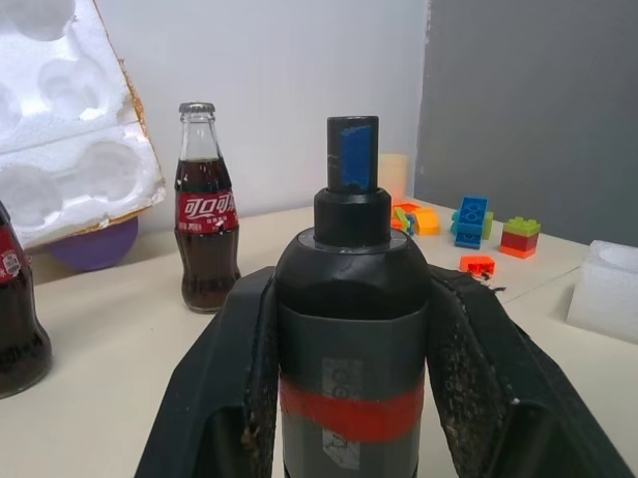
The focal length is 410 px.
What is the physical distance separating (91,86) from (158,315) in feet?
0.787

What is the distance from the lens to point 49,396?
27.1 cm

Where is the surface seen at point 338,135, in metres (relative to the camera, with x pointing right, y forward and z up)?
(0.004, 0.079, 0.020)

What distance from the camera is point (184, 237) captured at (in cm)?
36.2

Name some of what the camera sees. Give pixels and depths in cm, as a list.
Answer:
- electric screwdriver (351,333): 7.8 cm

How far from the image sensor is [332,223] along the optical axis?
81mm

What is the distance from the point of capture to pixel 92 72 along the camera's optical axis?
40.4cm

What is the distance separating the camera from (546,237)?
575 mm

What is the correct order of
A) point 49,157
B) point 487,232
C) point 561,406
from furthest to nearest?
1. point 487,232
2. point 49,157
3. point 561,406

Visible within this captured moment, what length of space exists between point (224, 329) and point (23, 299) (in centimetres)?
27.5

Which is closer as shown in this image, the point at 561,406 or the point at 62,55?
the point at 561,406

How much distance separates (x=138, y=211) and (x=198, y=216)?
0.126 m

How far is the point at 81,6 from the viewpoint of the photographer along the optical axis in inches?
15.21

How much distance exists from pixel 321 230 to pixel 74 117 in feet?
1.359

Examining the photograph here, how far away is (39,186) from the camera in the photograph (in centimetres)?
38.3

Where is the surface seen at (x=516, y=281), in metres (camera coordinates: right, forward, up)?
(0.208, 0.431, -0.046)

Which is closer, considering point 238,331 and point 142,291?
point 238,331

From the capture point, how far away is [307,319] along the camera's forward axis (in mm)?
80
